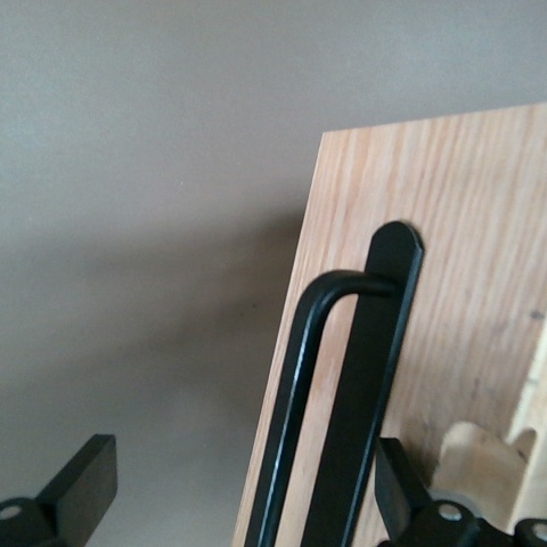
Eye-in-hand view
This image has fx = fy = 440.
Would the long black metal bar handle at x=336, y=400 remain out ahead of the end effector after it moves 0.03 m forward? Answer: No.
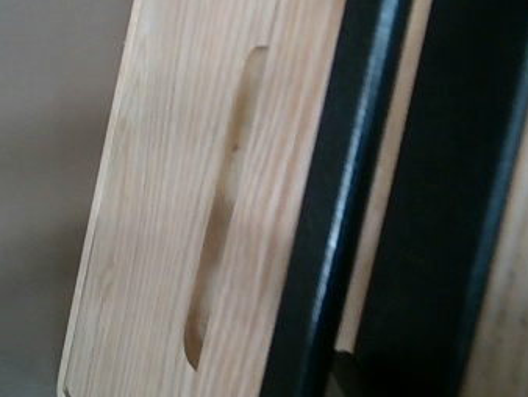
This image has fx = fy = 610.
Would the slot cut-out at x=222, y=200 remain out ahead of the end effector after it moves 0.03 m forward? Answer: Yes.
